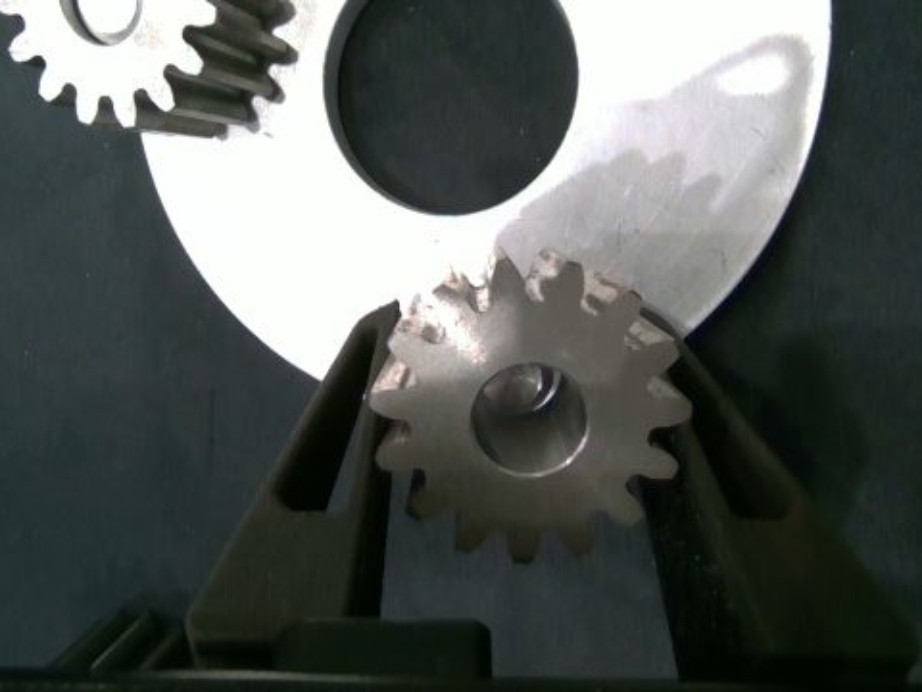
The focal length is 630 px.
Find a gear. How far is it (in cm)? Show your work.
Location: (517, 429)
Edges: (415, 490), (648, 322)
Apparent size = sqrt((648 - 415)^2 + (490 - 322)^2) = 287 px
Actual size ≈ 4.1 cm
Distance = focal length * actual size / apparent size = 630 * 4.1 / 287 = 9.0 cm
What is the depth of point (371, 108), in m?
0.131
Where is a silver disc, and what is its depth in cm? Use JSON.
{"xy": [657, 198], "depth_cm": 12.1}
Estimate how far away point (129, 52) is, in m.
0.100
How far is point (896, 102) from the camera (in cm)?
11.4
